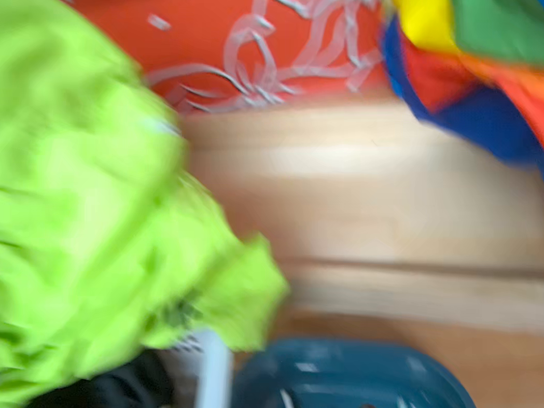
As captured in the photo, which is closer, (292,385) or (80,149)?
(80,149)

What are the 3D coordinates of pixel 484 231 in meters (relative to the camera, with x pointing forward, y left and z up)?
(0.351, -0.212, -0.027)

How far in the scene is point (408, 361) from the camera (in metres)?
0.25

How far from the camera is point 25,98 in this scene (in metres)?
0.21

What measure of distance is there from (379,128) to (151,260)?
1.143 ft

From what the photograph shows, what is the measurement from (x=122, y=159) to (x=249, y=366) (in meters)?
0.17

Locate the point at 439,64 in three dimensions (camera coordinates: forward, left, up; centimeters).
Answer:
(31.9, -14.8, 11.4)

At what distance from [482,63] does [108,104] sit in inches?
10.12

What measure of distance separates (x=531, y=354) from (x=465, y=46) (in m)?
0.23

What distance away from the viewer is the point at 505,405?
25.8 centimetres

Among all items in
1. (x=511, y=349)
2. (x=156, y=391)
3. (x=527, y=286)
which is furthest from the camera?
(x=527, y=286)

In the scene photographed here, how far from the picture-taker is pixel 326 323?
32.8 centimetres

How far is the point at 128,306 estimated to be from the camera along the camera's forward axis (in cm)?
23.3

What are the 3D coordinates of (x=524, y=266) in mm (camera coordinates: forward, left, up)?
(318, -230, -54)

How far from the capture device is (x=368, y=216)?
15.50 inches

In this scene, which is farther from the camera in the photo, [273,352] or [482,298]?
[482,298]

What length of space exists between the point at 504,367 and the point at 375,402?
0.352 ft

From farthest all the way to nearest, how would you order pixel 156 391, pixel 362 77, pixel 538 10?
pixel 362 77 > pixel 156 391 > pixel 538 10

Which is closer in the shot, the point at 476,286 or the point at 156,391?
the point at 156,391

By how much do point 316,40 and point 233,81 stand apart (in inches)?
5.87

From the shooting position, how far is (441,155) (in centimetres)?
42.8

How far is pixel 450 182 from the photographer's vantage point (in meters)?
0.40

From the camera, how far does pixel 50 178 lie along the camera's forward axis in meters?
0.21
